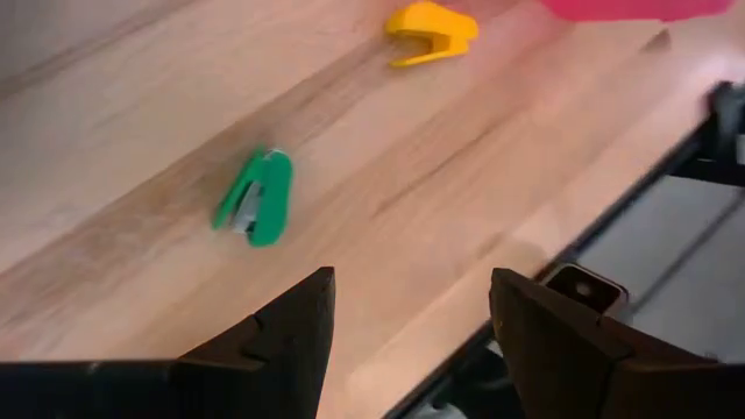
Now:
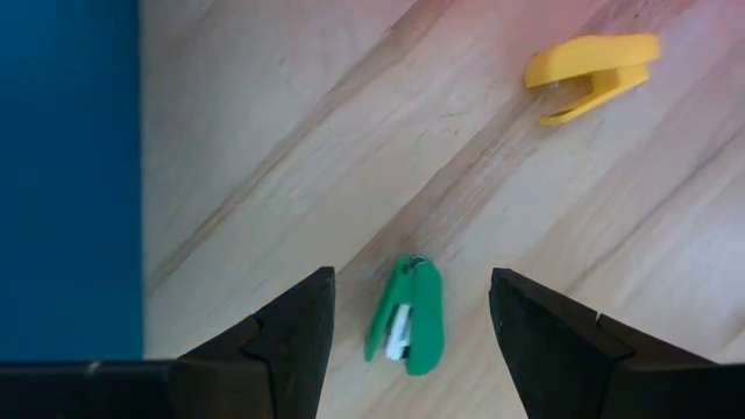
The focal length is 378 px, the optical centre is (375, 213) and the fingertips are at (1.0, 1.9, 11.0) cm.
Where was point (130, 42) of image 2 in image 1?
out of view
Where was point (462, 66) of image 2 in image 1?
out of view
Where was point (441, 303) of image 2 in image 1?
[289, 188]
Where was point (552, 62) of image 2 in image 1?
[407, 16]
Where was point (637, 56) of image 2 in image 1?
[463, 32]
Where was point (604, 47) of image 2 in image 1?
[444, 15]
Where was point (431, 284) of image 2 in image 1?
[283, 173]
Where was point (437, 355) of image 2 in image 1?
[279, 230]
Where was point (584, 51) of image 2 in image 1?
[431, 14]
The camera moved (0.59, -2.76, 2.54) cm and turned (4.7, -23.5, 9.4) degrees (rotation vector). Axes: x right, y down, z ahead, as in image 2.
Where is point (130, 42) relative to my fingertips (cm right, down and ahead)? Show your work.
Match in image 1: out of view, so can't triangulate
Depth ≈ 11.8 cm
Right of the camera = (x - centre x) · depth / focal length = (130 - 375) · 11.8 / 378 = -7.6 cm
Down from the camera = (y - centre y) · depth / focal length = (42 - 213) · 11.8 / 378 = -5.3 cm
Offset = (right, down, depth) - fingertips = (-7.6, -5.3, 11.8) - (1.0, 1.9, 11.0) = (-8.6, -7.2, 0.8) cm
Is that point where the fingertips would close? no
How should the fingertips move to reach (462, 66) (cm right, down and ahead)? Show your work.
Match in image 1: out of view, so can't triangulate
Depth ≈ 13.3 cm
Right of the camera = (x - centre x) · depth / focal length = (462 - 375) · 13.3 / 378 = 3.1 cm
Down from the camera = (y - centre y) · depth / focal length = (66 - 213) · 13.3 / 378 = -5.2 cm
Offset = (right, down, depth) - fingertips = (3.1, -5.2, 13.3) - (1.0, 1.9, 11.0) = (2.1, -7.1, 2.3) cm
Is that point where the fingertips would close? no
